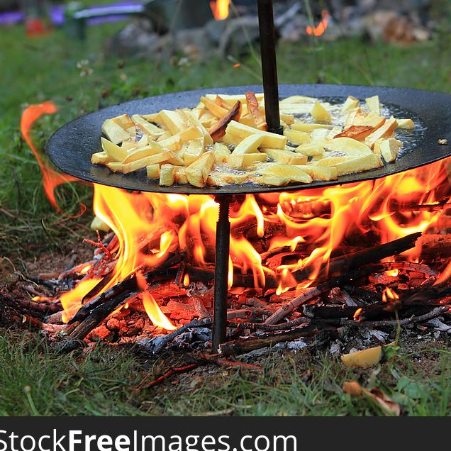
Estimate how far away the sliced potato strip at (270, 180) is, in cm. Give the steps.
Edge pixels: (251, 180), (290, 181)
Actual span ≈ 13.8 cm
Apparent span = sqrt((290 - 251)^2 + (181 - 180)^2) = 39 px
Focal length ≈ 630 px
Distance = focal length * actual span / apparent span = 630 * 13.8 / 39 = 222.9 cm
